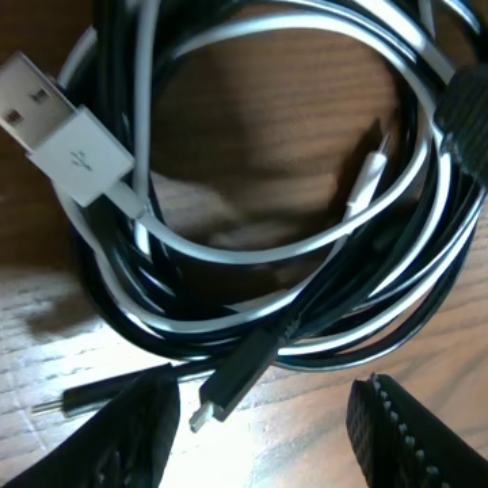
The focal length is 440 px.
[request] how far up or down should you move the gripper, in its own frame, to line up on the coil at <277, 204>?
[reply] Up 0.03 m.
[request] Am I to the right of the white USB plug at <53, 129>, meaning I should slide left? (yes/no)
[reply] Yes.
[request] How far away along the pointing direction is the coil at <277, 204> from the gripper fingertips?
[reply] 0.05 m.
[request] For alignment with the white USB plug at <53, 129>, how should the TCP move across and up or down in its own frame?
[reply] Left 0.04 m, then up 0.06 m.
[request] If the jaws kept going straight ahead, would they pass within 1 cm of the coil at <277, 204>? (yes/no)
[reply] No.
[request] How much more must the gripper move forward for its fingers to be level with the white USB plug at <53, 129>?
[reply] 0.01 m.
